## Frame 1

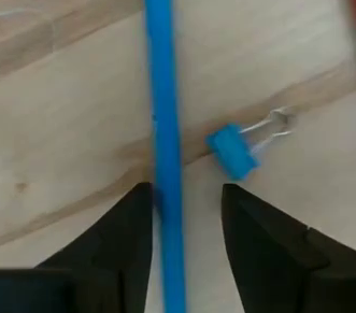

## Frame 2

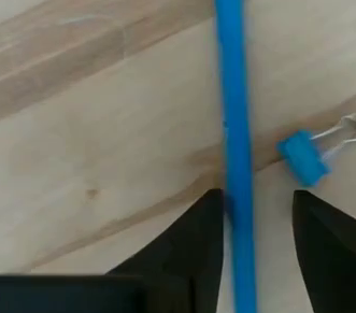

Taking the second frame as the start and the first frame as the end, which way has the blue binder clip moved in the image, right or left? left
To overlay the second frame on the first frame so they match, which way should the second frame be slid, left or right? left
